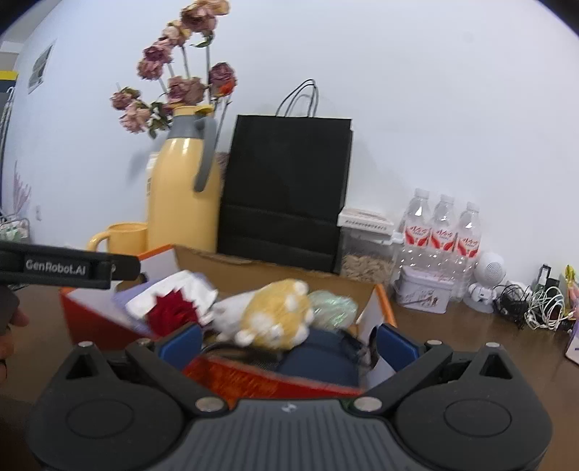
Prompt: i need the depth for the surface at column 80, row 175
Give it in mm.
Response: The depth is 838 millimeters.

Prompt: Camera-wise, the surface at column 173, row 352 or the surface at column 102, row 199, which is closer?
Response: Pretty sure it's the surface at column 173, row 352.

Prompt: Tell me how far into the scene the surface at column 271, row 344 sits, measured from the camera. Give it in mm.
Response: Close to 225 millimeters.

